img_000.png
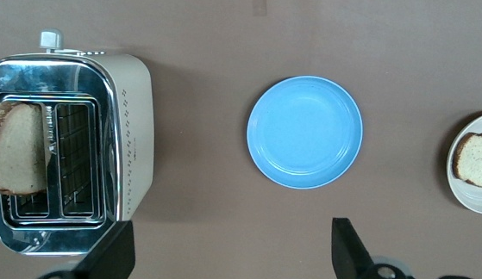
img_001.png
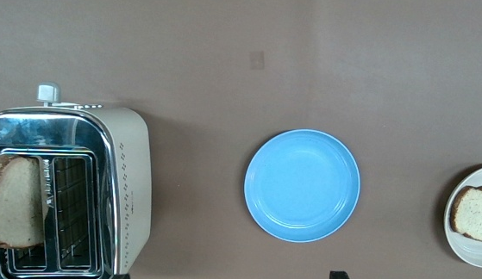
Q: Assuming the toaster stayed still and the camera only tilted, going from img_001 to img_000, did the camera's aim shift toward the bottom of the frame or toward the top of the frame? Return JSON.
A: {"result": "toward the bottom of the frame"}
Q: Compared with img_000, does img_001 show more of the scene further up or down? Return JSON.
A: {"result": "up"}
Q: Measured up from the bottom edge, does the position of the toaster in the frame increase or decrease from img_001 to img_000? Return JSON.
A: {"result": "increase"}
